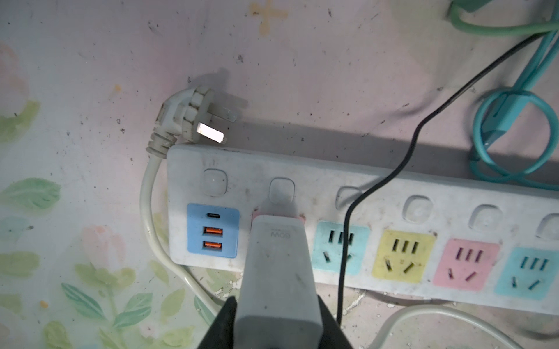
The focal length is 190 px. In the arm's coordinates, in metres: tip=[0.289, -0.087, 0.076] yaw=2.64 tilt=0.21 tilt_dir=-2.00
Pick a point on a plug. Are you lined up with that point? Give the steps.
Plug: at (189, 109)
Where the gripper would land: (271, 233)
Error right in the image ~ -0.046 m
Error up in the image ~ 0.086 m
Image right, in the arm's axes = (cos(yaw), sin(yaw)) = (cos(2.64), sin(2.64)) = (-0.877, 0.481)
Image up, in the arm's axes = (-sin(yaw), cos(yaw)) = (-0.481, -0.877)
Move = error right * image right + error up * image up = -0.046 * (-0.877, 0.481) + 0.086 * (-0.481, -0.877) = (-0.001, -0.098) m
Target = tip + move = (0.289, -0.087) + (-0.001, -0.098) = (0.288, -0.185) m
Length of the move = sqrt((-0.001)**2 + (-0.098)**2) = 0.098 m
Lined up (within 0.02 m)? 0.098 >= 0.02, so no
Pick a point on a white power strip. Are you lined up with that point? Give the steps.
White power strip: at (418, 218)
Where the gripper would land: (271, 233)
Error right in the image ~ 0.090 m
Error up in the image ~ 0.027 m
Image right, in the arm's axes = (cos(yaw), sin(yaw)) = (cos(2.64), sin(2.64)) = (-0.877, 0.481)
Image up, in the arm's axes = (-sin(yaw), cos(yaw)) = (-0.481, -0.877)
Move = error right * image right + error up * image up = 0.090 * (-0.877, 0.481) + 0.027 * (-0.481, -0.877) = (-0.092, 0.020) m
Target = tip + move = (0.289, -0.087) + (-0.092, 0.020) = (0.197, -0.067) m
Length of the move = sqrt((-0.092)**2 + 0.020**2) = 0.094 m
Lined up (within 0.02 m)? 0.094 >= 0.02, so no
